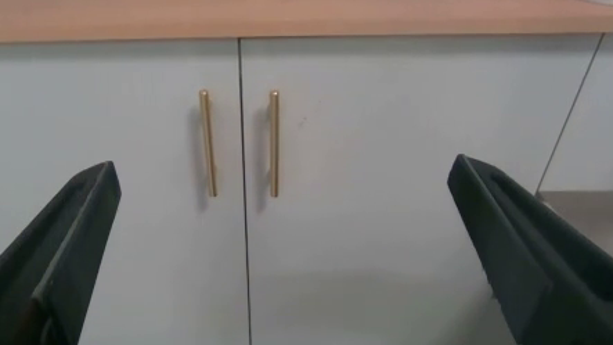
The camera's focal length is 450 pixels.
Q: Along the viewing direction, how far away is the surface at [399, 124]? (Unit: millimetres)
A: The surface at [399, 124] sits about 547 millimetres away.
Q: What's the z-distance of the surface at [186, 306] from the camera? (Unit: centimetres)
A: Close to 71 centimetres.
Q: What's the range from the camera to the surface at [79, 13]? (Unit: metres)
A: I'd estimate 0.48 metres.
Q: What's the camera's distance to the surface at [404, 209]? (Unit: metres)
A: Looks like 0.62 metres.
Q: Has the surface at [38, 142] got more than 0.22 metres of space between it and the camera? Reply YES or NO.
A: YES
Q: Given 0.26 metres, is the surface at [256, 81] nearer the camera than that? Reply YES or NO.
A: NO
